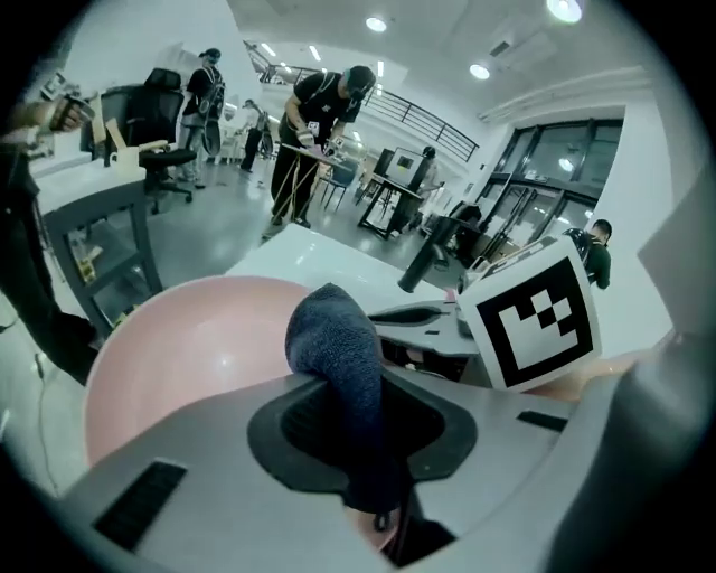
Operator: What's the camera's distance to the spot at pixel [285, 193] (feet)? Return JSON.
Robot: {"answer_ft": 4.3}
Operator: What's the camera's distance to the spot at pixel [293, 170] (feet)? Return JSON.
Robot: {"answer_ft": 3.8}
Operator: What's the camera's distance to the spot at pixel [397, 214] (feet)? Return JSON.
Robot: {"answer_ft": 8.3}
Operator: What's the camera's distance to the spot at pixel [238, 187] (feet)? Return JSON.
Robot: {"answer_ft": 6.0}
